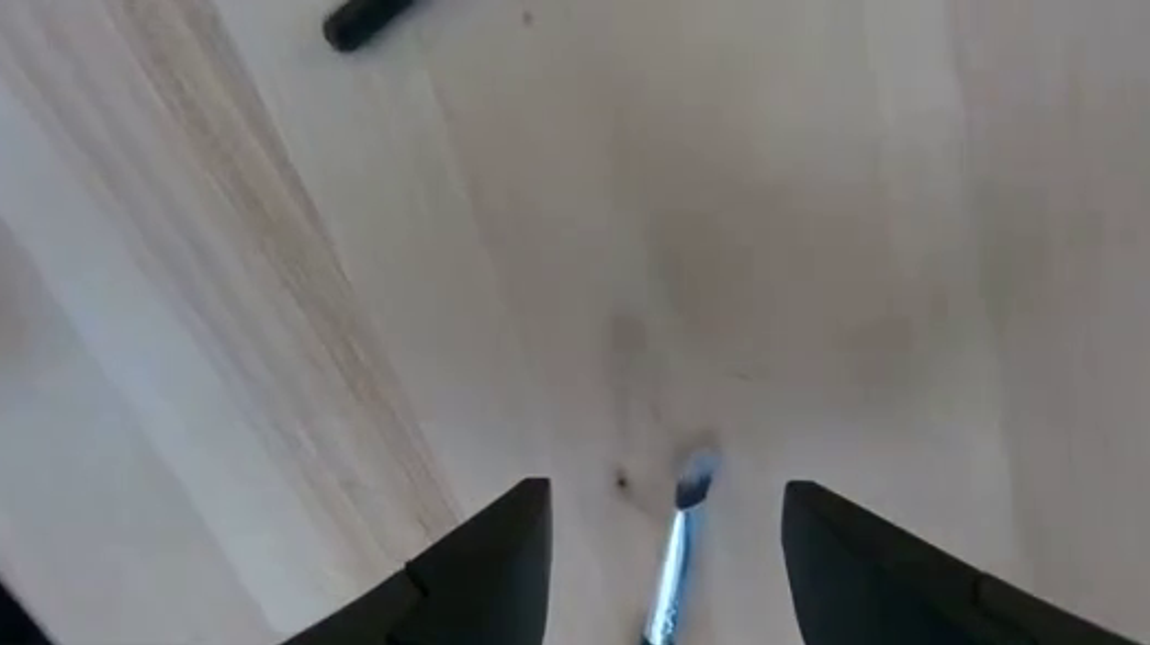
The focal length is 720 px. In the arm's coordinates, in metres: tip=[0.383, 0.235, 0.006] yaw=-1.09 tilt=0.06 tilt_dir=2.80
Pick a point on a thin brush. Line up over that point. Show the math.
Thin brush: pixel (666, 597)
Where the gripper would land: (674, 462)
Gap right in the image ≈ 0.000 m
Gap up in the image ≈ -0.029 m
Image right, in the arm's axes = (cos(yaw), sin(yaw)) = (cos(-1.09), sin(-1.09)) = (0.462, -0.887)
Image up, in the arm's axes = (-sin(yaw), cos(yaw)) = (0.887, 0.462)
Move = gap right × image right + gap up × image up = 0.000 × (0.462, -0.887) + (-0.029) × (0.887, 0.462) = (-0.026, -0.013) m
Target = tip + move = (0.383, 0.235) + (-0.026, -0.013) = (0.357, 0.222) m
Distance to move = √((-0.026)² + (-0.013)²) = 0.029 m
Already lined up (within 0.02 m)? 0.029 ≥ 0.02, so no
